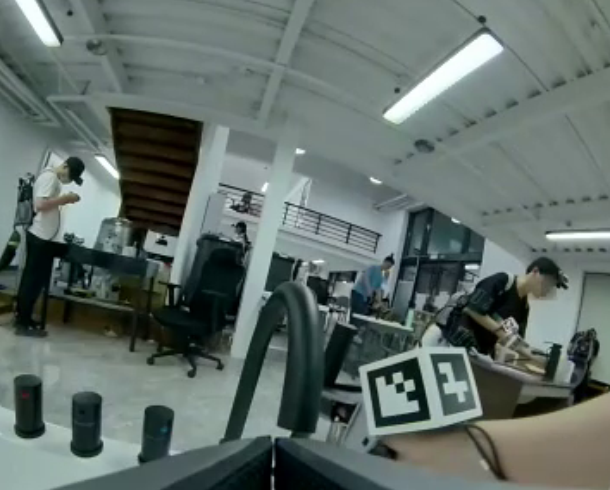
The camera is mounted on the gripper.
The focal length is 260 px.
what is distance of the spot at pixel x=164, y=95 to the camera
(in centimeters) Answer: Maybe 274.1cm.
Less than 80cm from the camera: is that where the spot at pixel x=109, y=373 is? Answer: No
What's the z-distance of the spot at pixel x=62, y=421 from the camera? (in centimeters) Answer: It's 76.1cm away.
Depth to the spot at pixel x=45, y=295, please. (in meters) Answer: Its depth is about 1.734m.
